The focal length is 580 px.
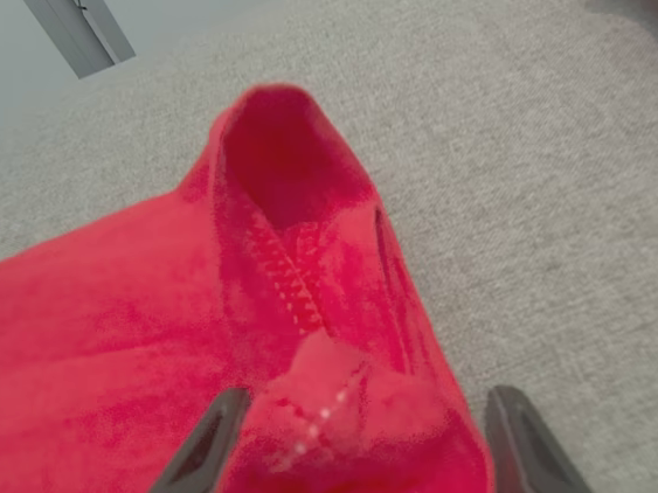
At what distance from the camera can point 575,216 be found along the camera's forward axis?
0.115m

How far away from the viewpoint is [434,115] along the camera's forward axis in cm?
15.6

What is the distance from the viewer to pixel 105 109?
0.246 meters

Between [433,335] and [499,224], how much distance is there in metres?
0.031

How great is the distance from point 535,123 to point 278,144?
0.201 feet

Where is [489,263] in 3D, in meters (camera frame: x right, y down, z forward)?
(0.032, 0.003, 0.114)

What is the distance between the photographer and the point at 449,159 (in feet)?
0.462

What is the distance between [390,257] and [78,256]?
2.72 inches

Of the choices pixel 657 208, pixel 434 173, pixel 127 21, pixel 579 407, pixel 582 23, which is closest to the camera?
pixel 579 407

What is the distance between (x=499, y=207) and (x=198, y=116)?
0.120 m

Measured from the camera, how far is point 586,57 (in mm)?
153

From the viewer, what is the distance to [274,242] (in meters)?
0.120

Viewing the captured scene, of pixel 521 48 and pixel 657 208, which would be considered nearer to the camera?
pixel 657 208

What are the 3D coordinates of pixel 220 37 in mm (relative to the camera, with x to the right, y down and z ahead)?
(-45, -86, 265)

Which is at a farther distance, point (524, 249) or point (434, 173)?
point (434, 173)

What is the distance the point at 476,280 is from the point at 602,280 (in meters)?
0.023

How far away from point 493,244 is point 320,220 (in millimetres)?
36

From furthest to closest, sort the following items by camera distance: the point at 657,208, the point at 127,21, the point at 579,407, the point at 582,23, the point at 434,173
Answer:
the point at 127,21 > the point at 582,23 > the point at 434,173 > the point at 657,208 > the point at 579,407

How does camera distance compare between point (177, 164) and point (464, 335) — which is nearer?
point (464, 335)

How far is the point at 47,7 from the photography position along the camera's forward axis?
0.584m

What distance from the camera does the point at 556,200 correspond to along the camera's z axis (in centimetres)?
12.0

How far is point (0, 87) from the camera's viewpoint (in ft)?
2.021

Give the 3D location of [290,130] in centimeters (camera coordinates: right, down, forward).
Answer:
(-0.8, -2.3, 12.5)
